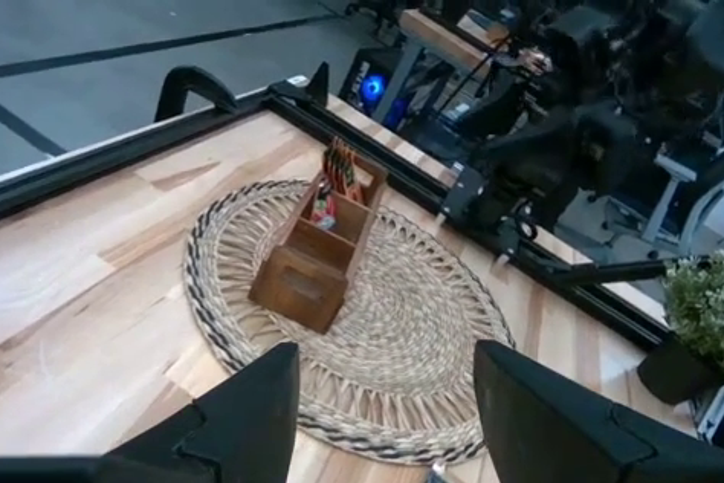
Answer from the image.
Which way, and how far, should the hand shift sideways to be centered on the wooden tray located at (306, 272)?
4.5 centimetres to the left

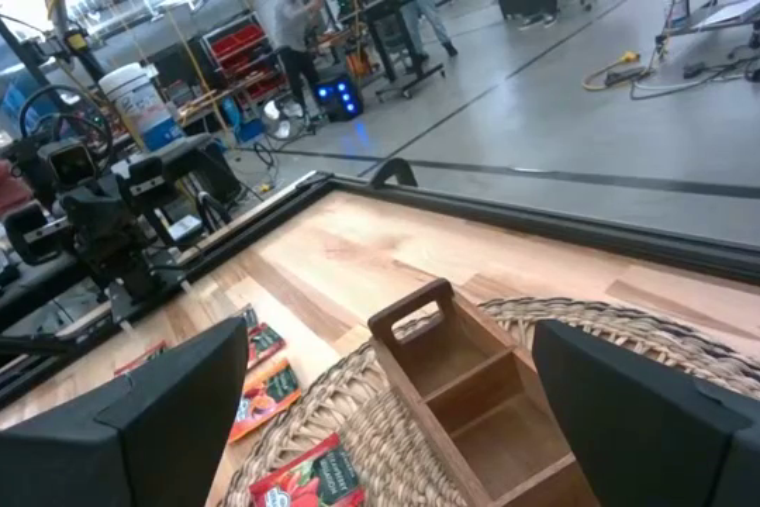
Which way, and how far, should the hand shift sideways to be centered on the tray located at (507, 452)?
8.4 centimetres to the right

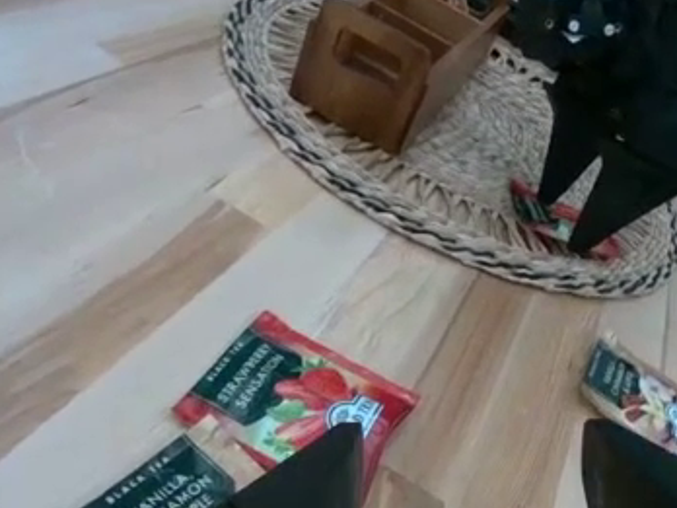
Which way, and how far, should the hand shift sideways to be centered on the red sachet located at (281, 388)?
6.5 centimetres to the left

